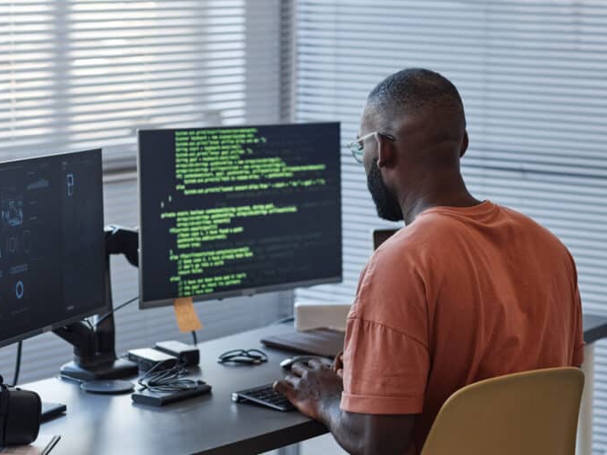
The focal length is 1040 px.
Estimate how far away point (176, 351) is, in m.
2.582
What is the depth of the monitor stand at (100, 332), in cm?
251.6
